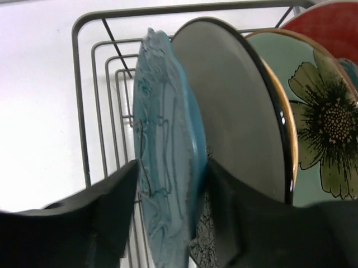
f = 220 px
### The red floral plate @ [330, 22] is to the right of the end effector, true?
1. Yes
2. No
1

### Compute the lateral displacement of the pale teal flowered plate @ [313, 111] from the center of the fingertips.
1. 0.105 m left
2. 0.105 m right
2

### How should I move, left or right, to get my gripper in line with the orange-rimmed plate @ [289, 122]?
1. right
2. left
1

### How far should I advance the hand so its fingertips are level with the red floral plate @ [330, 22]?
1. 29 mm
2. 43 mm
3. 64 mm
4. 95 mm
4

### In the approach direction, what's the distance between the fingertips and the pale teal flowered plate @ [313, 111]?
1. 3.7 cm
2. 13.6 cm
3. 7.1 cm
1

